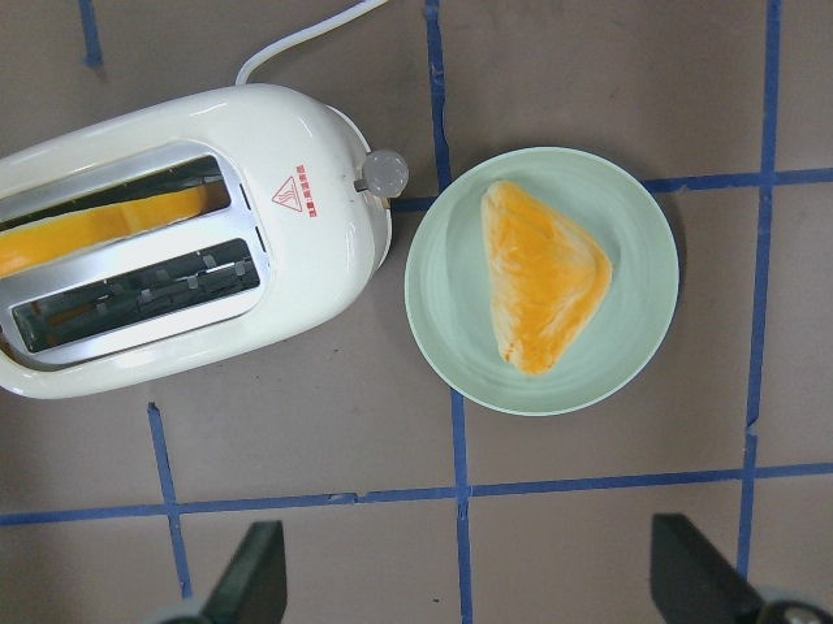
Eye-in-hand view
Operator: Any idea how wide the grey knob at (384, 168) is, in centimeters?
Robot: 2.5
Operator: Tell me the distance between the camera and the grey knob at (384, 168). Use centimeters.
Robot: 31.1
